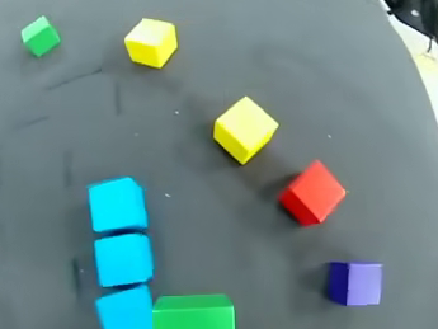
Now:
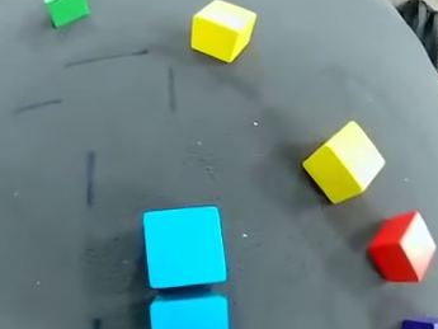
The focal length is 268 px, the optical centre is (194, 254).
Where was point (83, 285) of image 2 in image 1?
[66, 239]
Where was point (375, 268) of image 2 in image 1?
[288, 215]
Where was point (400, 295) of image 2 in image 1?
[319, 238]
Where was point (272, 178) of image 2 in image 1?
[189, 152]
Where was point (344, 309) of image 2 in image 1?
[258, 249]
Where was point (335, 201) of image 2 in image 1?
[243, 162]
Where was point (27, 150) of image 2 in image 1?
[26, 155]
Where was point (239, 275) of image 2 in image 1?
[165, 224]
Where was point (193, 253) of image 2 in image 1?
[117, 209]
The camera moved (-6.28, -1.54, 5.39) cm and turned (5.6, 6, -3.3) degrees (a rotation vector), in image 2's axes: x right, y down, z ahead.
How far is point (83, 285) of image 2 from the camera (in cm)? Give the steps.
Match in image 1: (66, 239)
Lens distortion: too large to triangulate
Depth by eye ~ 12.8 cm
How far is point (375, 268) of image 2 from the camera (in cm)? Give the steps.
Match in image 1: (288, 215)
Lens distortion: too large to triangulate
Depth by eye ~ 14.1 cm
